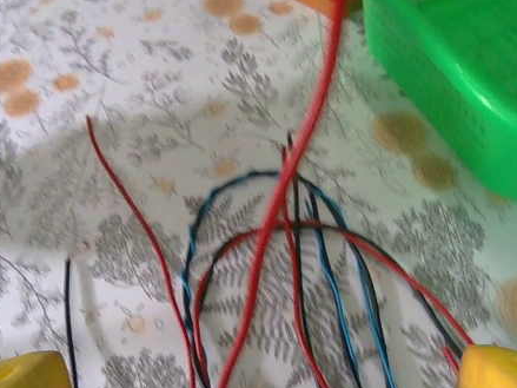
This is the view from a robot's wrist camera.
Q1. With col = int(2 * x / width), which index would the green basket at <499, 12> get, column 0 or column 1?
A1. column 1

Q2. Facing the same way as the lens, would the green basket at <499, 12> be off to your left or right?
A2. right

